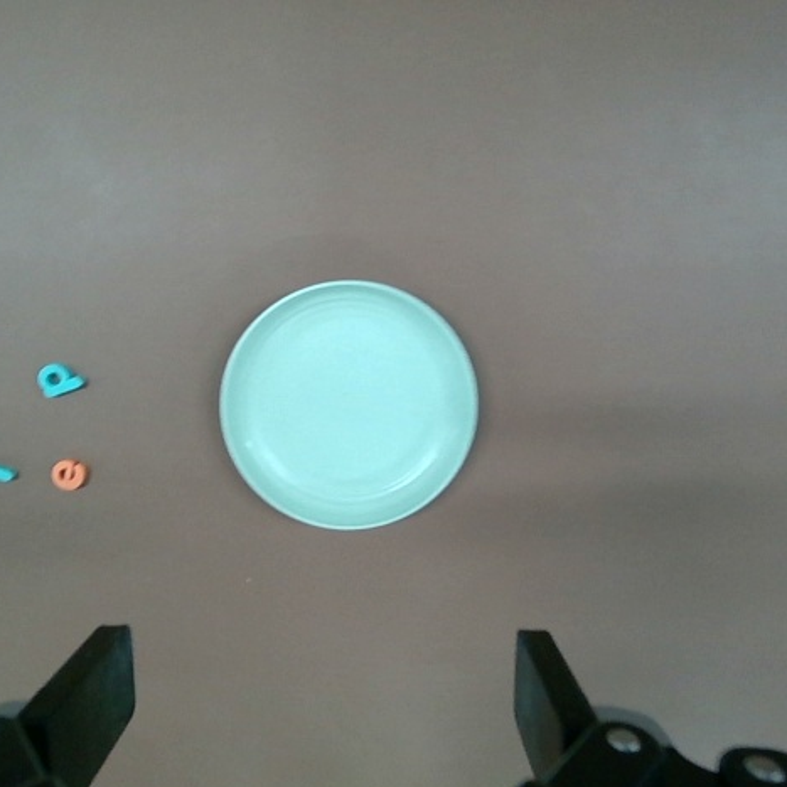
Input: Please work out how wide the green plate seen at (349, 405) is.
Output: That'd be about 20.1 centimeters.
